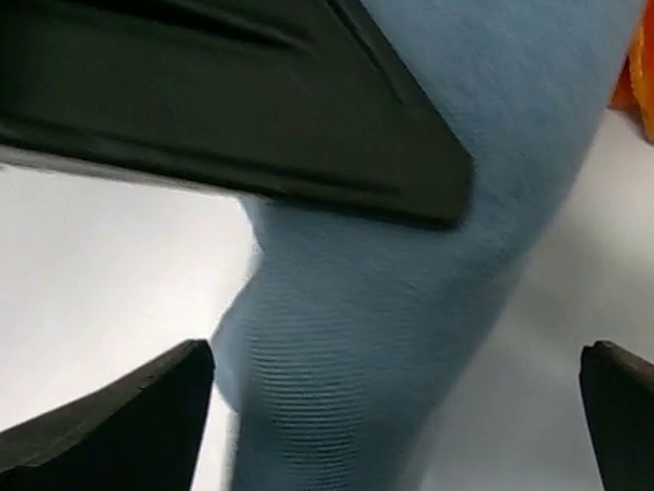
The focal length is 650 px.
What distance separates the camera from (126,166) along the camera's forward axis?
3.53 inches

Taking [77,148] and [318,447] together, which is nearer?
[77,148]

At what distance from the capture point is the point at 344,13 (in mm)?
99

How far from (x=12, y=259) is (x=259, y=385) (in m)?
0.33

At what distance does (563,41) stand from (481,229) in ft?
0.11

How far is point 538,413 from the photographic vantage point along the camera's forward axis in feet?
0.74

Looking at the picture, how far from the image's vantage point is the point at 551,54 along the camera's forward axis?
103 mm

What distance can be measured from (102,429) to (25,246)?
0.33 meters

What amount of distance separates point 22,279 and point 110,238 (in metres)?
0.07

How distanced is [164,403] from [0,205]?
0.34 metres

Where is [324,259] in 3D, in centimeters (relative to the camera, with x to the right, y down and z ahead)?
(0.0, 0.2, 11.1)

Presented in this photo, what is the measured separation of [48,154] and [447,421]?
0.19 metres

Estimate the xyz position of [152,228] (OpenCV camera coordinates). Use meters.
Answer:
(-0.088, -0.009, 0.345)

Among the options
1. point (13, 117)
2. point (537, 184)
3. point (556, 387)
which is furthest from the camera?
point (556, 387)

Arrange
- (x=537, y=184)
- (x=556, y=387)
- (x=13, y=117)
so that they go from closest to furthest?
(x=13, y=117), (x=537, y=184), (x=556, y=387)

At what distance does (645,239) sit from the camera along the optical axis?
21.8 centimetres

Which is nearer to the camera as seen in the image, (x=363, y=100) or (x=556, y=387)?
(x=363, y=100)

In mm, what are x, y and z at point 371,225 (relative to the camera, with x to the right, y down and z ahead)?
(8, -3, 109)

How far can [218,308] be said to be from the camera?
1.021 feet

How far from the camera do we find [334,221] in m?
0.11

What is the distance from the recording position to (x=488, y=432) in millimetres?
232

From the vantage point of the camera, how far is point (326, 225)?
110 mm

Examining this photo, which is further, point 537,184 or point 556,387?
point 556,387
